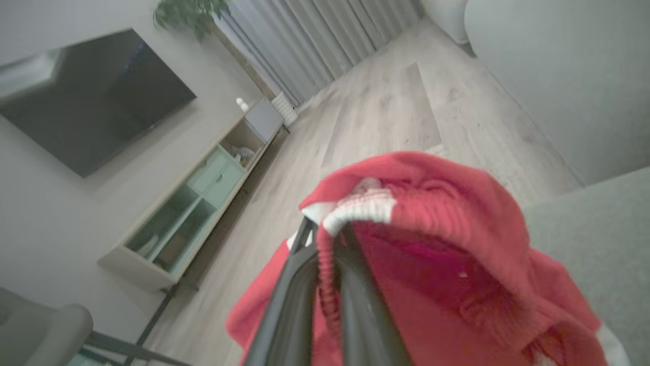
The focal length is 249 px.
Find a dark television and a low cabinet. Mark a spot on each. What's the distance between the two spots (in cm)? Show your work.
Dark television: at (91, 96), depth ~ 157.7 cm
Low cabinet: at (197, 203), depth ~ 171.6 cm
Difference in the image plane ~ 98.7 cm
Depth difference = 171.6 - 157.7 = 13.9 cm
Total distance = sqrt(difference in the image plane**2 + depth difference**2) = sqrt(98.7**2 + 13.9**2) = 99.7 cm
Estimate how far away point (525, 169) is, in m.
0.698
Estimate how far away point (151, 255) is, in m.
1.432
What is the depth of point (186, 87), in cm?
220.5
